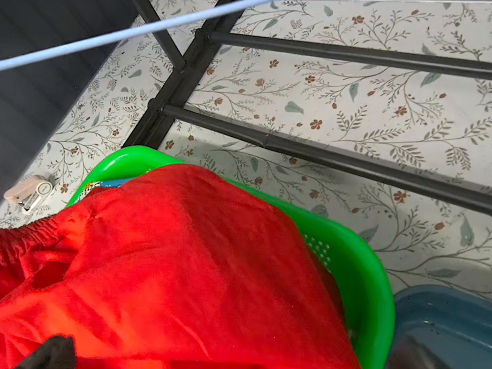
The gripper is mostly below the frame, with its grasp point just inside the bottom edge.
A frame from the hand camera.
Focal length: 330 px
Laterally, the green basket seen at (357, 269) lies away from the gripper tips by 9.8 centimeters right.
Along the tool axis, the green basket sits beyond the tool tip by 14.8 centimeters.
